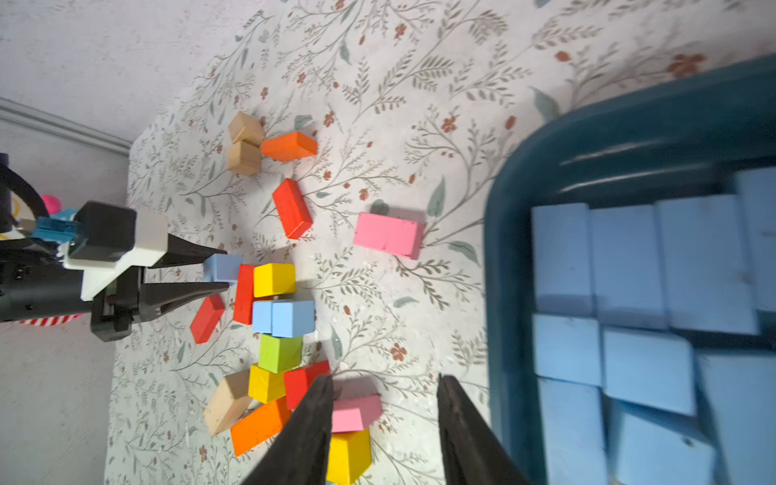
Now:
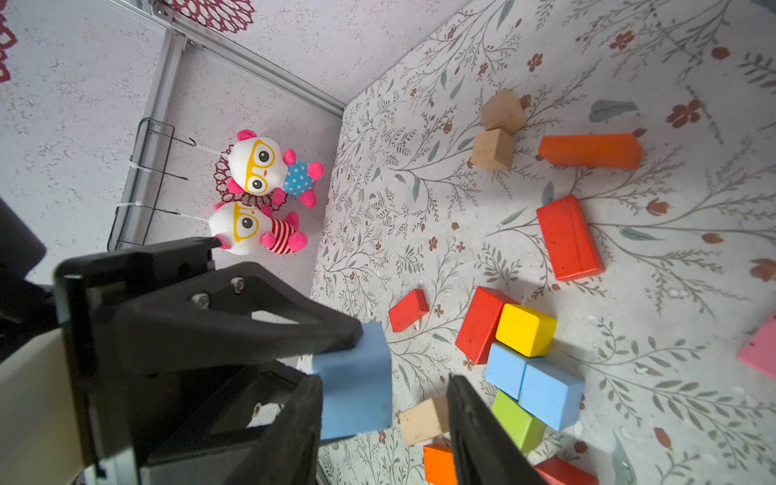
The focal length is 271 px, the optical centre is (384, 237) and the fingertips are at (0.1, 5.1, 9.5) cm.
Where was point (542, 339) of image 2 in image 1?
[282, 281]
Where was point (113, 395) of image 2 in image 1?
out of view
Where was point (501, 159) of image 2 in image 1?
[249, 164]
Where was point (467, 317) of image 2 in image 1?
[237, 292]
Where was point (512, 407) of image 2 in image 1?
[268, 340]
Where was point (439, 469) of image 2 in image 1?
[243, 435]
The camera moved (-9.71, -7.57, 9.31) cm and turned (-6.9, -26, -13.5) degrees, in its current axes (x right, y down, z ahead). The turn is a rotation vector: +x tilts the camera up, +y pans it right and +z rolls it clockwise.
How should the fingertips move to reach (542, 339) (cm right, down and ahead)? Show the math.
In image 1: (282, 281)
Lens distortion: small
With the camera's turn undone = (282, 281) rotated by (6.9, 26, 13.5) degrees = (406, 237)
Parallax in x = 406 - 542 = -136 px
Pixels from centre = 406 - 384 = 22 px
Depth = (focal length · move right - pixels from centre · move ahead) / parallax = (271 · (-9.71) - 22 · 9.31) / (-136) = (-2631.41 - 204.82) / (-136) = -2836.23 / (-136) = 20.9 cm
Right of the camera ≈ 12.1 cm
Down from the camera ≈ 7.4 cm
From the fingertips = (right, down, depth) - fingertips = (12.1, 7.4, 20.9) - (0.1, 5.1, 9.5) = (12.0, 2.3, 11.4) cm
If I closed now, would that point be between the fingertips? no
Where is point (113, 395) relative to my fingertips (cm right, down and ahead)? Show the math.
In image 1: out of view, so can't triangulate
Depth ≈ 9.7 cm
Right of the camera ≈ -9.7 cm
Down from the camera ≈ 5.3 cm
From the fingertips = (right, down, depth) - fingertips = (-9.7, 5.3, 9.7) - (0.1, 5.1, 9.5) = (-9.8, 0.2, 0.2) cm
If I closed now, would that point be between the fingertips? no
